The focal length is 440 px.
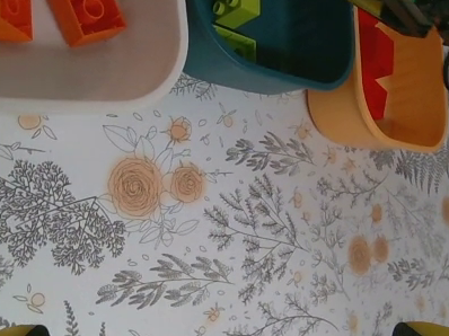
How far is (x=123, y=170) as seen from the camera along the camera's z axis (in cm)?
28.4

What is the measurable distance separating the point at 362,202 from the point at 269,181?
0.458 ft

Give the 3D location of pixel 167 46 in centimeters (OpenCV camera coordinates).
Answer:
(-3.2, -6.8, 25.0)

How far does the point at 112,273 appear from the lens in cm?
27.0

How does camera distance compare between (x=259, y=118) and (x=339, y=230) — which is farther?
(x=339, y=230)

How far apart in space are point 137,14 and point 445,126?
1.103 ft

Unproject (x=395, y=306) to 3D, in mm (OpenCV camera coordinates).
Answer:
(186, 152, 476)

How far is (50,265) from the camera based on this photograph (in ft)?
0.809

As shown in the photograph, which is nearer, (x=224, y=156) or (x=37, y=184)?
(x=37, y=184)

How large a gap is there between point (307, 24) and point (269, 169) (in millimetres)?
132

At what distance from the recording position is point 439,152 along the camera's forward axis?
58.6cm

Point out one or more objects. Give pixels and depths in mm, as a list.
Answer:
- white tub [163,70]: 242 mm

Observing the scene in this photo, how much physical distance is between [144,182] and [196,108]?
7.3 cm

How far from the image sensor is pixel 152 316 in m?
0.285

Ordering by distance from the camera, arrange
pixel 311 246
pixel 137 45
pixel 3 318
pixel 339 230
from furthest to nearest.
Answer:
pixel 339 230, pixel 311 246, pixel 137 45, pixel 3 318

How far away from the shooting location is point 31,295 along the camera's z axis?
0.238 meters

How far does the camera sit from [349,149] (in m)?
0.452

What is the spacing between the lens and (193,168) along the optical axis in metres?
0.321
